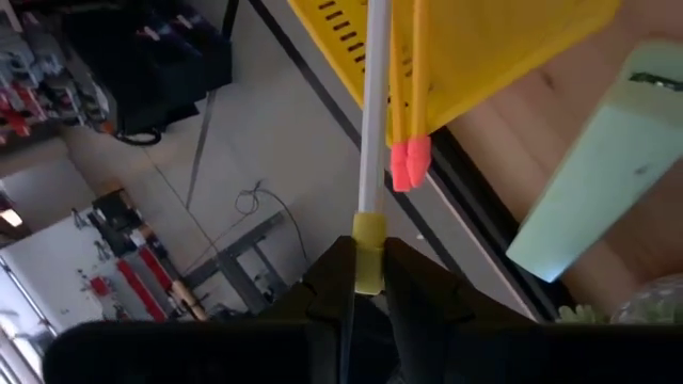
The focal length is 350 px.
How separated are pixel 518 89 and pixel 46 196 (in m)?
5.829

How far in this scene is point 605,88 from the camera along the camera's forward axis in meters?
0.153

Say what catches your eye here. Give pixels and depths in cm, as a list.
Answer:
- whitish pencil (371, 117): 10.3 cm

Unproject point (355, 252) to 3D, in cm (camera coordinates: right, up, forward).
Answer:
(0.3, -1.5, 9.3)

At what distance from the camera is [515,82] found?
7.05 inches

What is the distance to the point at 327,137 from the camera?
168.3 cm

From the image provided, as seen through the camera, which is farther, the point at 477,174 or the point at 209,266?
the point at 209,266

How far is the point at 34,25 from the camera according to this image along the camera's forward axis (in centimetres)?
178.0

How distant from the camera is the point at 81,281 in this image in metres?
4.447

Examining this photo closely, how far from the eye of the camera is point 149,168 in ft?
13.553

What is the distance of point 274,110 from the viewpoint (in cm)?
188.1

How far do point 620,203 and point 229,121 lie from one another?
242.1 cm

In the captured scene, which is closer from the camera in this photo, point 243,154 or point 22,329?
point 243,154

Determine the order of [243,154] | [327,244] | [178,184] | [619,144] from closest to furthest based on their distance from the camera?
1. [619,144]
2. [327,244]
3. [243,154]
4. [178,184]

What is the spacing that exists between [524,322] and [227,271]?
249.9 cm

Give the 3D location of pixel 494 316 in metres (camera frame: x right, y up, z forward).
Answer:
(0.026, -0.021, 0.059)

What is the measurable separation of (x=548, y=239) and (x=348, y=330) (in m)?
0.132

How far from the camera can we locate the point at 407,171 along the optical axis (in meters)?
0.176
